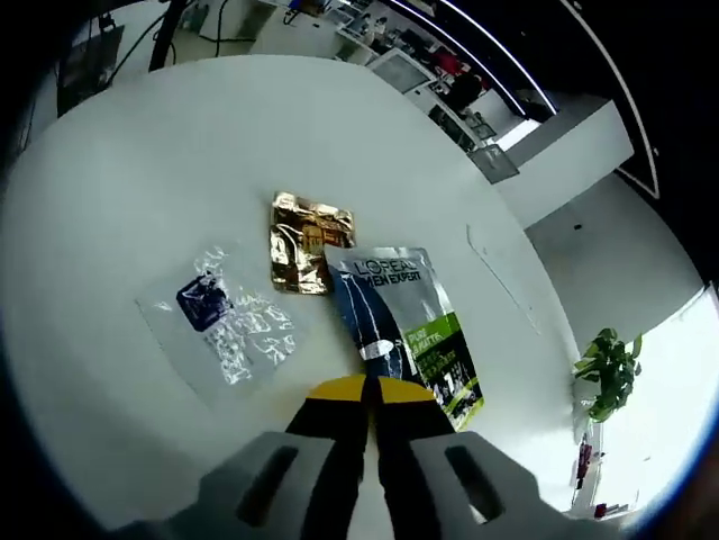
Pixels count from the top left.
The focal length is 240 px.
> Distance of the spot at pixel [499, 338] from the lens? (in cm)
24.6
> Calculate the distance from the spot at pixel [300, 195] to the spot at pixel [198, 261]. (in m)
0.087
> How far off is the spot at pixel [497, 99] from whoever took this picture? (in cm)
361.9
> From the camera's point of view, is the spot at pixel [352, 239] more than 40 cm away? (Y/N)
N.
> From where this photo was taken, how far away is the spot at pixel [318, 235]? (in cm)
14.7
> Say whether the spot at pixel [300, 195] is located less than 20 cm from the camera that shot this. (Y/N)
Y.
